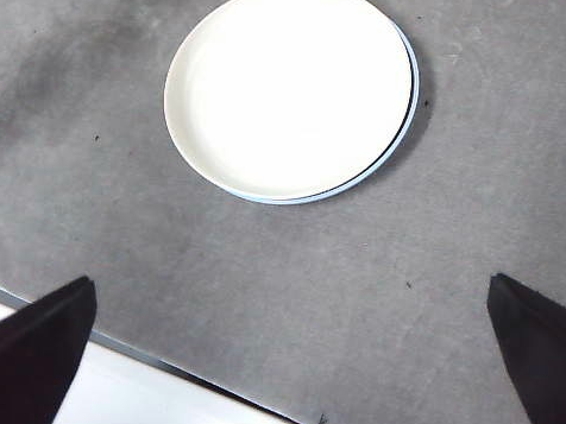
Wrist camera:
### The distance from the gripper fingertips to the white plate near (288,86) is what? Round it.
Approximately 14 inches.

